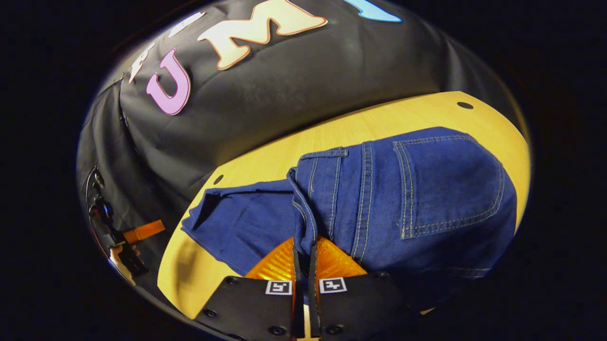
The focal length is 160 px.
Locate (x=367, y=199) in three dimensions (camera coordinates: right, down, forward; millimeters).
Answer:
(59, 26, 129)

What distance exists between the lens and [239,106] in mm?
395

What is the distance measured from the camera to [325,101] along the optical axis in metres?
0.373

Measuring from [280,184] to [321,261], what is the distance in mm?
148

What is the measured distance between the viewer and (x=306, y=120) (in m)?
0.426

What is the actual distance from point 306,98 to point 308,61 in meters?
0.126

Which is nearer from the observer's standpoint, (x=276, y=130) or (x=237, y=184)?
(x=237, y=184)

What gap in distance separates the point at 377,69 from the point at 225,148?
586 millimetres

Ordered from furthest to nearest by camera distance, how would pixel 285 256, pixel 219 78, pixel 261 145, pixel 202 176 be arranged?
pixel 202 176, pixel 261 145, pixel 219 78, pixel 285 256

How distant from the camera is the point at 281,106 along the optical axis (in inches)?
15.55

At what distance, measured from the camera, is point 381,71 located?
10.80 inches

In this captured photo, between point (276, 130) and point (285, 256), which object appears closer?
point (285, 256)

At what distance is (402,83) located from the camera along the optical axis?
28.2cm

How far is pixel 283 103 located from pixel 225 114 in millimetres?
197

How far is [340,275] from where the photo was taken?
0.241 feet

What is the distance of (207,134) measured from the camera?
462 mm

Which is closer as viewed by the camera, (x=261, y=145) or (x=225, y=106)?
(x=225, y=106)

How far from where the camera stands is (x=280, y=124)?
1.445 feet

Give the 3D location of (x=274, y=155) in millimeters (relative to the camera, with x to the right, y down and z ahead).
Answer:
(-78, -58, 402)

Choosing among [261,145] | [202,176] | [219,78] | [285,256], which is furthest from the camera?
[202,176]

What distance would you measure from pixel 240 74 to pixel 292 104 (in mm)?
196

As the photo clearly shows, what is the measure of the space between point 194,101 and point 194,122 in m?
0.094

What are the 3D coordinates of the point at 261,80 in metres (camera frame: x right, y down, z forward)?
(-0.118, -0.297, 0.336)
